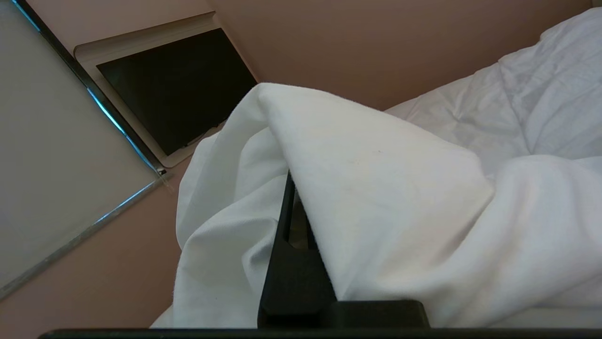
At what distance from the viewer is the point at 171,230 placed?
1645mm
